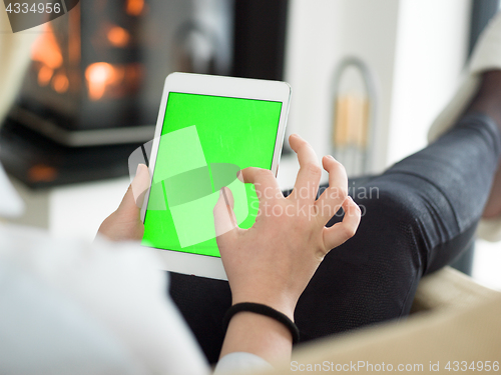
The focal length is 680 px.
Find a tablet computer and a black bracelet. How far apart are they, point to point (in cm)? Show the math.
Tablet computer: pixel (207, 163), depth ≈ 72.9 cm
Black bracelet: pixel (262, 312), depth ≈ 55.9 cm
Gap in the image plane ≈ 14.0 cm
Depth gap = 72.9 - 55.9 = 17.0 cm
Straight-line distance = √(gap in the image plane² + depth gap²) = √(14.0² + 17.0²) = 22.0 cm
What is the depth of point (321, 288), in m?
0.726
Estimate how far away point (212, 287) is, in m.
0.758
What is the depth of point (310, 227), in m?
0.596
